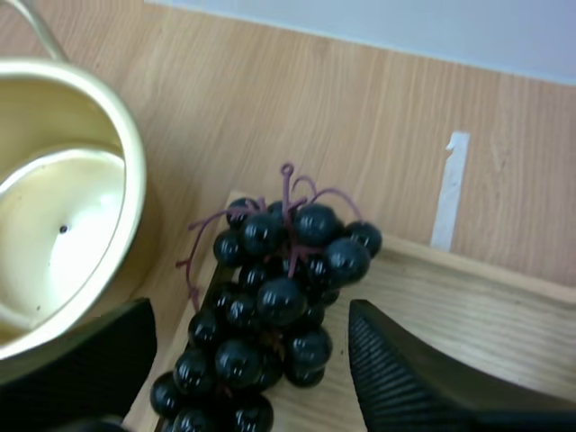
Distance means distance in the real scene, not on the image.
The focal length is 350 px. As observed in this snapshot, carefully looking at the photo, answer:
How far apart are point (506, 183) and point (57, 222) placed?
11.73 inches

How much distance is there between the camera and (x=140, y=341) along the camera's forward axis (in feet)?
0.353

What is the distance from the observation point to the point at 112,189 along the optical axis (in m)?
0.236

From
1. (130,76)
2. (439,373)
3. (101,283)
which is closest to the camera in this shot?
(439,373)

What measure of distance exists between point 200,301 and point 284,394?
6.8 cm

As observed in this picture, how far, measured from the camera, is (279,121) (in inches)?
9.76

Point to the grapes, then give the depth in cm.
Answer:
(280,298), 14.4 cm

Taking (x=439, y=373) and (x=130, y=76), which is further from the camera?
(x=130, y=76)

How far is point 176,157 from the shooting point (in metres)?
0.244

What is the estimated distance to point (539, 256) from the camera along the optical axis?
210mm

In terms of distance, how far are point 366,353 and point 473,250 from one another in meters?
0.149

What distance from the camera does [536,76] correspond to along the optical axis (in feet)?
0.802

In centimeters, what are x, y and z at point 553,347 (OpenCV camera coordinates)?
(14.2, 7.0, 18.7)

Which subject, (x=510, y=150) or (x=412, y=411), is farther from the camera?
(x=510, y=150)

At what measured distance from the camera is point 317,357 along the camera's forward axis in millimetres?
152

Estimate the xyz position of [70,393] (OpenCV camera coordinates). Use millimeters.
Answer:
(-47, 37, 73)

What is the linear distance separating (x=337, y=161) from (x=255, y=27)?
13.3 cm

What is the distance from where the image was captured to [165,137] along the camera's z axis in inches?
9.83
